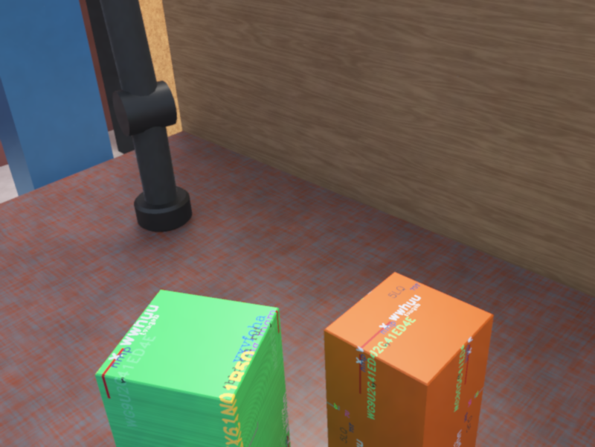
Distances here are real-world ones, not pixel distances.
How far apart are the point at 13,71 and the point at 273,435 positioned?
1738 millimetres

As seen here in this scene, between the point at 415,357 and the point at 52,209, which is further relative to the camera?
the point at 52,209

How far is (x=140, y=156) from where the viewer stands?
81.0cm

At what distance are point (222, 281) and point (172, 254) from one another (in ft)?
0.30

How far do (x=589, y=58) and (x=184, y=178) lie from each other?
59.6 centimetres

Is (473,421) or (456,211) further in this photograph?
(456,211)

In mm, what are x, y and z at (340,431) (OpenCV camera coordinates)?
(27, 132, 403)

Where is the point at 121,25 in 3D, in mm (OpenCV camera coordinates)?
(-203, -228, 736)

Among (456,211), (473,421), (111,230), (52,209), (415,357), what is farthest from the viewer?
(52,209)

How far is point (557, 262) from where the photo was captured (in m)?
0.71

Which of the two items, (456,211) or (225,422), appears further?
(456,211)

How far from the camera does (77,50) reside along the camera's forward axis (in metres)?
1.94

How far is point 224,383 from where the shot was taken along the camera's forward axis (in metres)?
0.32

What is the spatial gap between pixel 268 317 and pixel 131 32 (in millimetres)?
504

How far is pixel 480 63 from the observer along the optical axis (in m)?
0.68

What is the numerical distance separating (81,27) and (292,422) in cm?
168.9

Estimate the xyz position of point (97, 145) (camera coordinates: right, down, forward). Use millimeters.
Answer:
(-658, -256, 2100)

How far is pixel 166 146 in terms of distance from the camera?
0.81m

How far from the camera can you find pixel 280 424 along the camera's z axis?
1.304 feet

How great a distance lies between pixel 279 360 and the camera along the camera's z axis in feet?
1.24

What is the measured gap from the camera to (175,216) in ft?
2.76

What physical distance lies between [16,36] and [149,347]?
5.659 feet

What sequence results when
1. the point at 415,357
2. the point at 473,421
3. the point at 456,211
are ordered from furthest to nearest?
the point at 456,211 → the point at 473,421 → the point at 415,357
